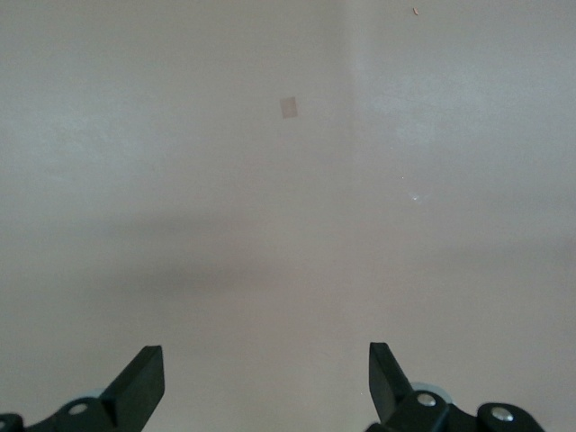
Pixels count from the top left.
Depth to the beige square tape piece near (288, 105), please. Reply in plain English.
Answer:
In this image, the depth of the beige square tape piece near (288, 105) is roughly 53.5 cm.
